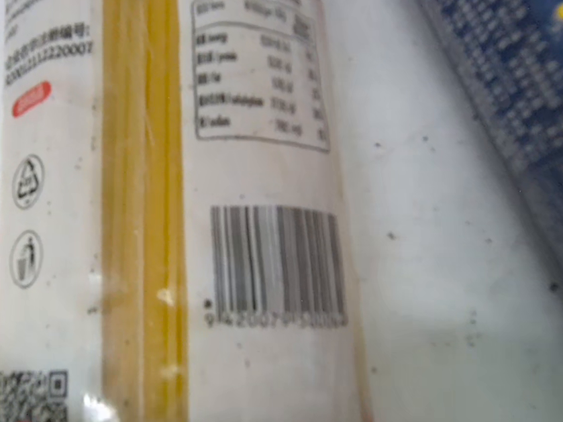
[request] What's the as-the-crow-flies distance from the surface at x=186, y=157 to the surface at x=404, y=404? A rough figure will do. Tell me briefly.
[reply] 72 mm or so.
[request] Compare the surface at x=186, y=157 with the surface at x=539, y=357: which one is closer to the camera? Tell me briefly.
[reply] That's the surface at x=186, y=157.
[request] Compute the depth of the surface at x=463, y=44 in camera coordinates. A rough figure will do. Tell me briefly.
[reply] The surface at x=463, y=44 sits about 115 mm away.
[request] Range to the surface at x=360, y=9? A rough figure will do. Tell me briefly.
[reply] 136 mm or so.
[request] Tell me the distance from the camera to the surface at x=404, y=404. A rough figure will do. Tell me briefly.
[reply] About 111 mm.
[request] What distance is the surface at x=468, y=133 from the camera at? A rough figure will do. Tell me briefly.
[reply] It's 130 mm away.
